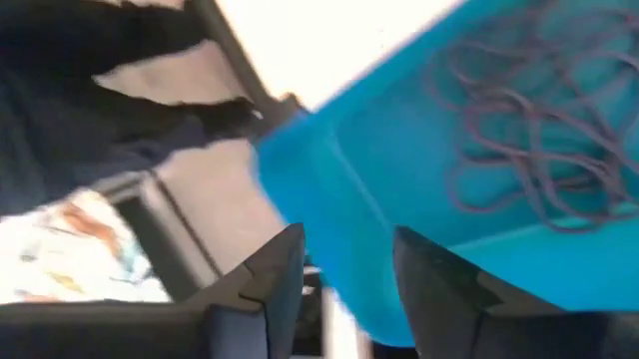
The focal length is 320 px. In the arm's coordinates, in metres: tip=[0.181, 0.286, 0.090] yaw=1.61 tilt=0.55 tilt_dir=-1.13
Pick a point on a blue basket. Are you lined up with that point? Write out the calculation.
Blue basket: at (353, 164)
Spot straight below the gripper: (424, 135)
Gap right in the image: about -0.039 m
Gap up in the image: about -0.028 m
Image right, in the arm's axes = (cos(yaw), sin(yaw)) = (cos(1.61), sin(1.61)) = (-0.039, 0.999)
Image up, in the arm's axes = (-sin(yaw), cos(yaw)) = (-0.999, -0.039)
Move = gap right * image right + gap up * image up = -0.039 * (-0.039, 0.999) + (-0.028) * (-0.999, -0.039) = (0.029, -0.038) m
New position = tip + move = (0.181, 0.286) + (0.029, -0.038) = (0.210, 0.248) m
Length of the move = sqrt(0.029^2 + (-0.038)^2) = 0.048 m
Lined up (within 0.02 m)? 0.048 >= 0.02, so no
